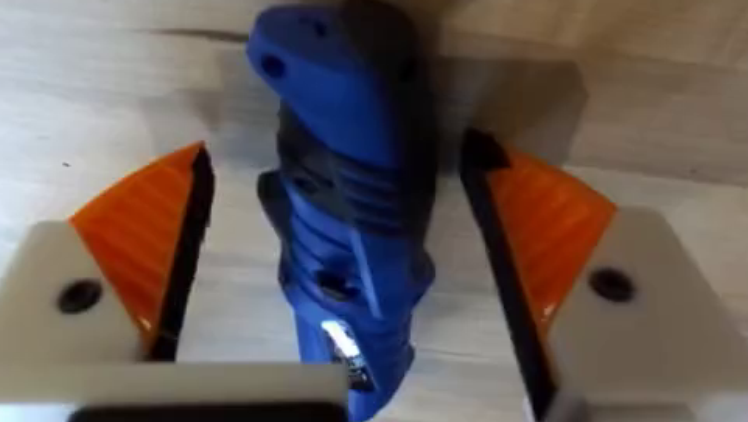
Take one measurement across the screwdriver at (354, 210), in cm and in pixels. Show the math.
True size ≈ 5.9 cm
Edge pixels: (268, 217), (433, 204)
Size in the image = √((433 − 268)² + (217 − 204)²) = 166 px
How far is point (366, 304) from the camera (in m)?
0.214
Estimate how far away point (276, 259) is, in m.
0.268
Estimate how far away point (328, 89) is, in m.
0.174
